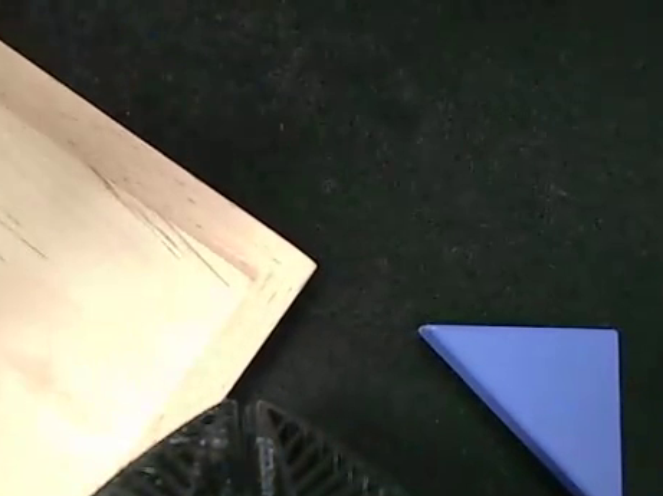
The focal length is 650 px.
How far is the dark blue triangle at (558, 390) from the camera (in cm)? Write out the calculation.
Physical size ≈ 3.5 cm
Endpoints: (515, 433), (618, 333)
Apparent size = √((618 − 515)² + (433 − 333)²) = 144 px
Distance = focal length × physical size / apparent size = 650 × 3.5 / 144 = 15.8 cm
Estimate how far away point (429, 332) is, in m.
0.153
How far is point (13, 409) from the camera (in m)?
0.142
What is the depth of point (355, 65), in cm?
16.4
